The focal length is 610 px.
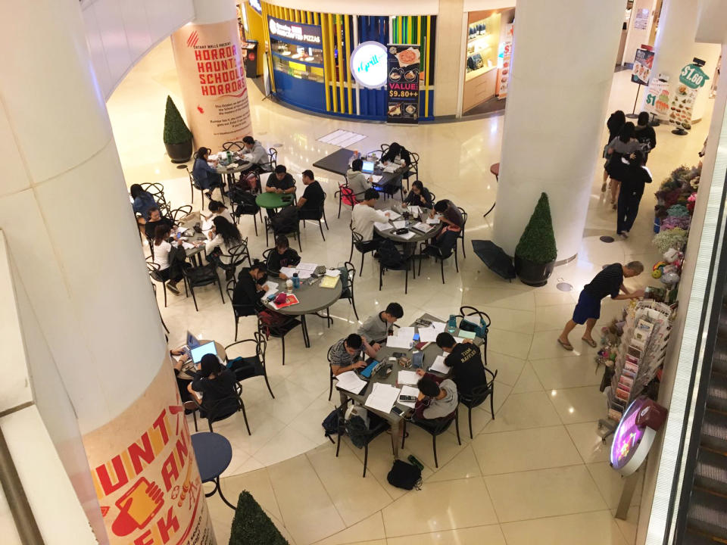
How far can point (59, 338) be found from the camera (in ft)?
10.1

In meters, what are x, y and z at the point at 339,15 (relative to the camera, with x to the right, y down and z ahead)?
(-0.55, -5.96, 14.20)

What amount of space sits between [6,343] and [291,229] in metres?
7.56

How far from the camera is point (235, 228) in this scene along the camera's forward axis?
348 inches

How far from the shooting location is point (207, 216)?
942 cm

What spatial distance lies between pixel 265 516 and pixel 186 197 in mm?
8240

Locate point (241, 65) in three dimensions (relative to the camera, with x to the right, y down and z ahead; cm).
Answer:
(-253, -431, 1275)

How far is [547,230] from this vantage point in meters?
8.52

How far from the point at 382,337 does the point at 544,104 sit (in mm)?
3794

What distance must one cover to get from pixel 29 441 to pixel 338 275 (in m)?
6.04

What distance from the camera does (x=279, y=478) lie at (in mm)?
6320

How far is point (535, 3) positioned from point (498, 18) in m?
8.01

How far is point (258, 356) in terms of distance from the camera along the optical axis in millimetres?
7152

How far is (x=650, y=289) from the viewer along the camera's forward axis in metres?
7.12

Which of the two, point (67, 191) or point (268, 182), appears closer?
point (67, 191)

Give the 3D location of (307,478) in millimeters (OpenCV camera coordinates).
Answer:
(-572, 2121, 6293)

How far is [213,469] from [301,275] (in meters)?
3.05

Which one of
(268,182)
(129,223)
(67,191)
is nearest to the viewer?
(67,191)

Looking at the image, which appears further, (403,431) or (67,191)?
(403,431)

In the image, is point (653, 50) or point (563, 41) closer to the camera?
point (563, 41)

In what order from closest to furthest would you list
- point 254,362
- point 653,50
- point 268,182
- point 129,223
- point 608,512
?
1. point 129,223
2. point 608,512
3. point 254,362
4. point 268,182
5. point 653,50

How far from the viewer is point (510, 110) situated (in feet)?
27.8

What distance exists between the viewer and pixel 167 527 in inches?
163
